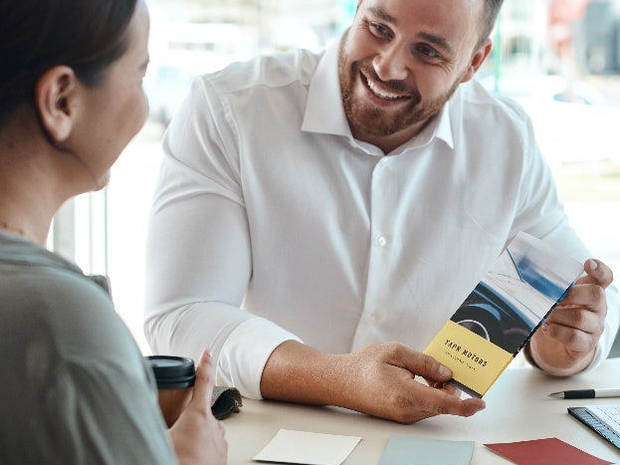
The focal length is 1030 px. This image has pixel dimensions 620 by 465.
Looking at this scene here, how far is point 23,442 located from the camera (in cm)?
86

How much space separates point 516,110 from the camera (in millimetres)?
2372

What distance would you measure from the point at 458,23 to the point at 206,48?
6.13ft

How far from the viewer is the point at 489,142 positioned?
90.1 inches

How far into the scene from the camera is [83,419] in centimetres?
87

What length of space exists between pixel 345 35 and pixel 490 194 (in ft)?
1.53

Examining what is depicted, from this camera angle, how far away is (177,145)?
7.07ft

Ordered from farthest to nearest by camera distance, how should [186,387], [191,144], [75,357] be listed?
1. [191,144]
2. [186,387]
3. [75,357]

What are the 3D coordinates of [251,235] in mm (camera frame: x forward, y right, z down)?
(2163, -123, 6)

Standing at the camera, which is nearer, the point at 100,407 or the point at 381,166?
the point at 100,407

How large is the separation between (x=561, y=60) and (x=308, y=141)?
111 inches

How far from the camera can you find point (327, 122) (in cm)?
219

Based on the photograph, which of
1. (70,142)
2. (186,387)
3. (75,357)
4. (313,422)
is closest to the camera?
(75,357)

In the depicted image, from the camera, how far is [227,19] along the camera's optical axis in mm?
3840

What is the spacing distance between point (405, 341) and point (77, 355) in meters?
1.40

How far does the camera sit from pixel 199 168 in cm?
213

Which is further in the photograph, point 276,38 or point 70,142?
point 276,38

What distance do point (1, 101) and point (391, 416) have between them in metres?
0.83

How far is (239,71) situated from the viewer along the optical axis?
228 centimetres

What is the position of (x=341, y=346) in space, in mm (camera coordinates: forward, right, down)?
(2225, 68, 243)

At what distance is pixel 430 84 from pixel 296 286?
1.67 feet

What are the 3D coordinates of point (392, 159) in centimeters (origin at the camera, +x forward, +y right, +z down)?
(222, 18, -16)
